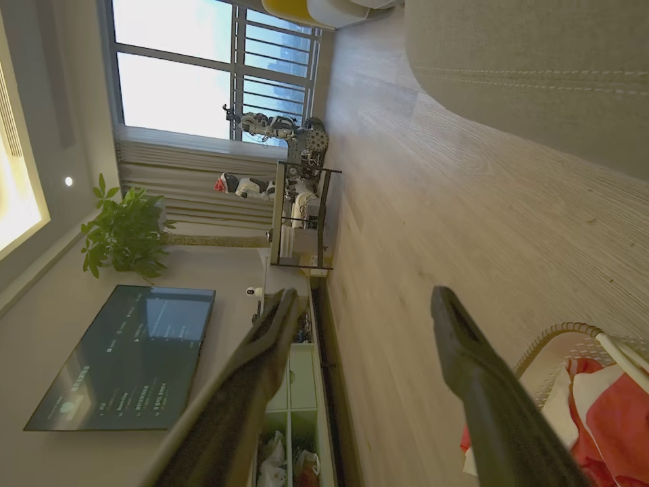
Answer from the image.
Query: Which is nearest the camera out of the TV located at [125, 358] and the rack located at [298, 203]?
[a] the TV [b] the rack
Result: a
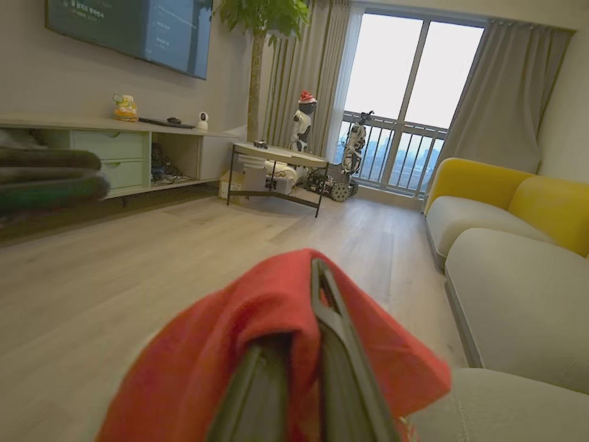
Query: Which is nearest the camera out of the surface at [287, 108] and the TV cabinet located at [107, 150]?
[a] the TV cabinet located at [107, 150] [b] the surface at [287, 108]
Result: a
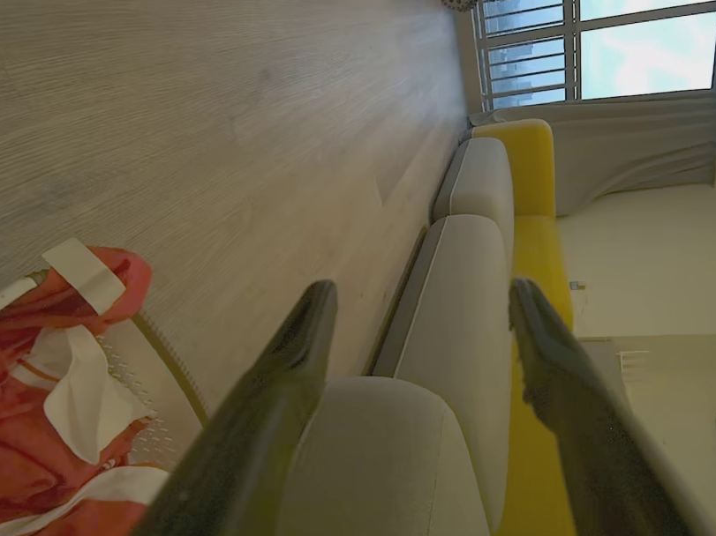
Query: Which is nearest the camera out of the surface at [65, 78] and the surface at [706, 465]?
[a] the surface at [65, 78] [b] the surface at [706, 465]
Result: a
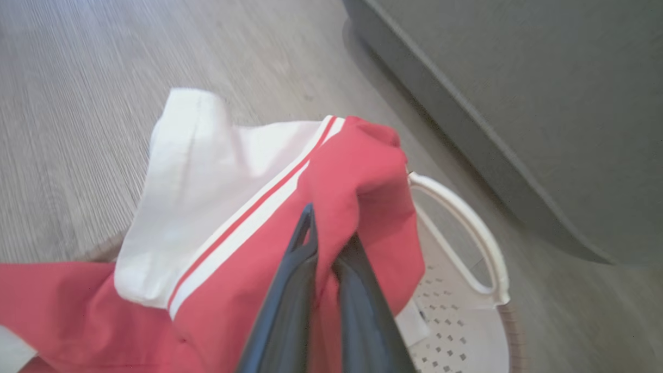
Query: Which is nearest the camera out of the surface at [571, 78] and the surface at [517, 135]?
[a] the surface at [571, 78] [b] the surface at [517, 135]
Result: a
